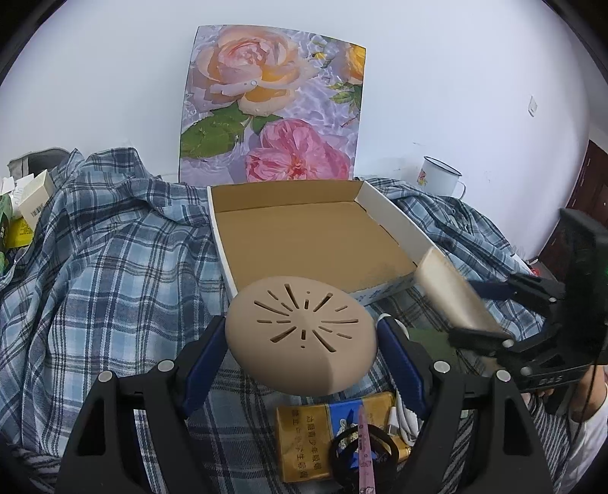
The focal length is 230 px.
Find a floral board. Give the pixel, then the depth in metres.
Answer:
(274,114), 0.318 metres

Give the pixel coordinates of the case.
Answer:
[452,296]

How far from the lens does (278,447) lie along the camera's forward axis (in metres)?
0.102

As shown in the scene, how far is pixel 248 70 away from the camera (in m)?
0.273

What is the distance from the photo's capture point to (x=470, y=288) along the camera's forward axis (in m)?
0.174

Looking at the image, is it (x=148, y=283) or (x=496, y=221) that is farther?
(x=496, y=221)

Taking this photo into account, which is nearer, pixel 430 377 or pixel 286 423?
pixel 430 377

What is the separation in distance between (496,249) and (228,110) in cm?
50.9

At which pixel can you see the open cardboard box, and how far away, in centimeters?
[315, 232], 29.5 centimeters

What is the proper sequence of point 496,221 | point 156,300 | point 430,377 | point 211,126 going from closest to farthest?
point 430,377, point 156,300, point 211,126, point 496,221

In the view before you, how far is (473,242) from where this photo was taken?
0.323m

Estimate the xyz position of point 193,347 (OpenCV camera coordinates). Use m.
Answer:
(-0.045, 0.037, 0.083)

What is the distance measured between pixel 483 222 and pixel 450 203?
0.307 feet

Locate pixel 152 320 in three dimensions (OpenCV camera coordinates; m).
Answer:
(-0.126, 0.053, 0.159)

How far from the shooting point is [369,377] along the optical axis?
0.539 feet

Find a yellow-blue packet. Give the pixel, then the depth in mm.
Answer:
(304, 433), 110 mm

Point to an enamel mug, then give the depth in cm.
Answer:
(441, 182), 45.6 cm

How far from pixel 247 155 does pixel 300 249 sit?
0.614 ft

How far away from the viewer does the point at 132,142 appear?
31.8cm

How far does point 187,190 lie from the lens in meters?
0.284

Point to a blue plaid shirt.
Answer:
[95, 266]

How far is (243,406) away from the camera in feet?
0.421

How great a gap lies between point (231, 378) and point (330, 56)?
46.1 centimetres
